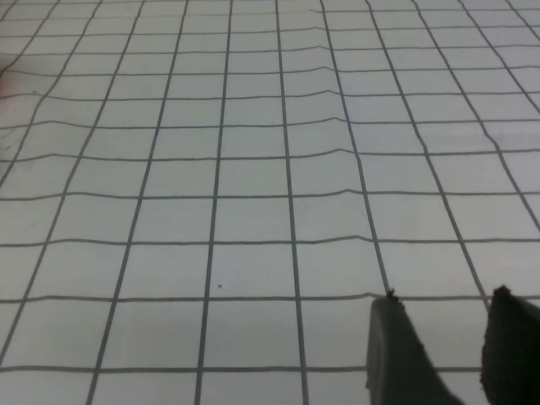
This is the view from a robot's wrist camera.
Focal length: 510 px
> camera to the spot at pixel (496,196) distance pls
12.8 inches
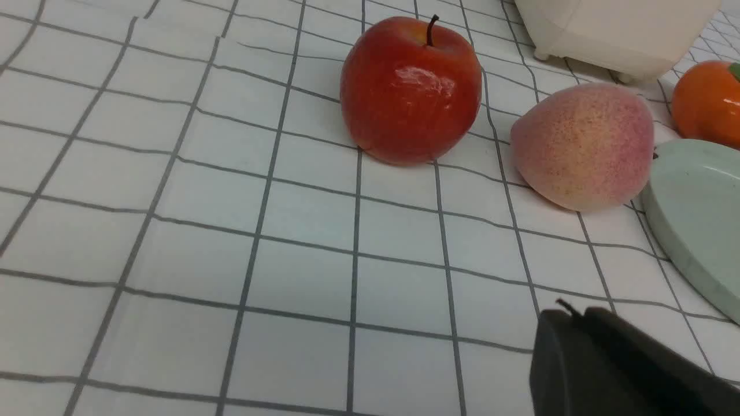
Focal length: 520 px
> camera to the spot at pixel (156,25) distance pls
12.1 inches
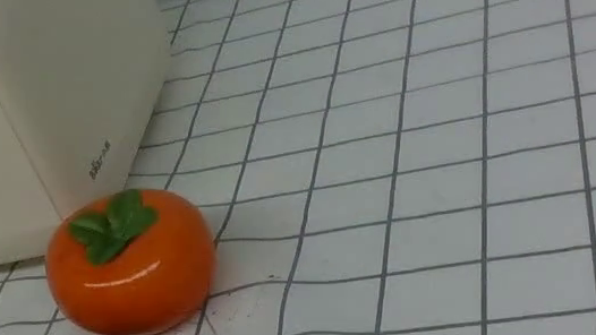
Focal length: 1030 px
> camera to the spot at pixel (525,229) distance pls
19.7 inches
